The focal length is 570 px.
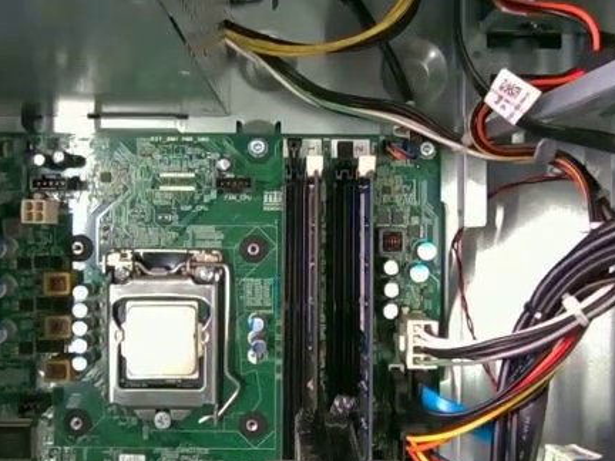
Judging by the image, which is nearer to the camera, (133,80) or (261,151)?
(133,80)

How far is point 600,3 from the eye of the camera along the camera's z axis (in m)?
0.215

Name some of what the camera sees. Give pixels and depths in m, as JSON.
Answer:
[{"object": "ram", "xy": [345, 276], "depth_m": 0.237}]

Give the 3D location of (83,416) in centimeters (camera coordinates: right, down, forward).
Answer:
(-9.6, 8.0, 24.0)

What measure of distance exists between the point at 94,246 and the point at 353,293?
0.112 m

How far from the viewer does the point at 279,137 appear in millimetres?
242

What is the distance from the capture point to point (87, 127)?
0.800 feet

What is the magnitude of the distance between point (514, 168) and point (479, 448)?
127 millimetres

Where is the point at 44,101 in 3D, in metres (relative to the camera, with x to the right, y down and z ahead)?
(-0.104, -0.051, 0.217)

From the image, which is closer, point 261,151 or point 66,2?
point 66,2

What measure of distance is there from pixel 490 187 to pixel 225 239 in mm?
123

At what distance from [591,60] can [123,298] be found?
0.193 m

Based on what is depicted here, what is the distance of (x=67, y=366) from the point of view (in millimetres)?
233

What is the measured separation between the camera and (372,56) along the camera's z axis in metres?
0.254

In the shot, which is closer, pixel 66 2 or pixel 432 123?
pixel 66 2

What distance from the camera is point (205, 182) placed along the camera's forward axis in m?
0.242

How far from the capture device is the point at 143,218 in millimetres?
241

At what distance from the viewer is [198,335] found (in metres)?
0.237
